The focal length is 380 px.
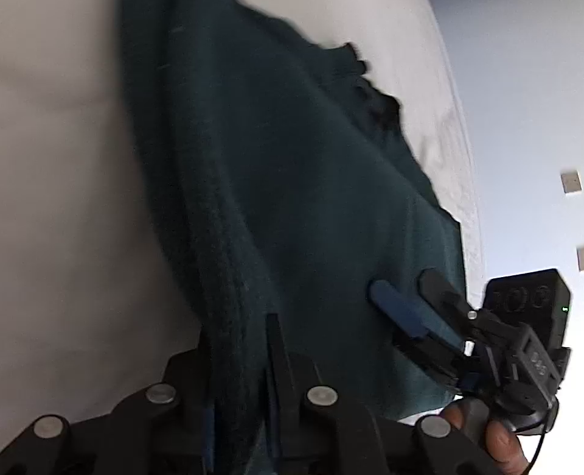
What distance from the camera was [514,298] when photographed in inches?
10.78

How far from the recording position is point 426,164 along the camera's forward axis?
477 mm

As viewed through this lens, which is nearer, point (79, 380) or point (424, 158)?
point (79, 380)

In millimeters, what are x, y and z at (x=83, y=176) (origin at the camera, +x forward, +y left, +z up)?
(109, 69, 20)

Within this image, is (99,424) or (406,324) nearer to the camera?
(99,424)

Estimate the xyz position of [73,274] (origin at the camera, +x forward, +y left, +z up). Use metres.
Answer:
(0.102, 0.068, -0.012)

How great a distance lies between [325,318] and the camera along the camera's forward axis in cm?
20.0

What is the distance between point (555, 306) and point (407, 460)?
0.255 meters

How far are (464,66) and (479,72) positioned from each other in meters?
0.092

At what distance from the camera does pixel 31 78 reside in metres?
0.094

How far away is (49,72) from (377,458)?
0.478 feet

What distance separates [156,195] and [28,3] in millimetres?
91

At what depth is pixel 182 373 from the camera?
3.48 inches

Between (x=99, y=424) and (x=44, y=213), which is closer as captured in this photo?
(x=99, y=424)

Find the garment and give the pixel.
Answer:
[289,170]

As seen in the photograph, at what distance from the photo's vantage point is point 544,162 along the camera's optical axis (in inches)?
53.35

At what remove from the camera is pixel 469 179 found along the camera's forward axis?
0.755 metres

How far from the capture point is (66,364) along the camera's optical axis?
0.095m
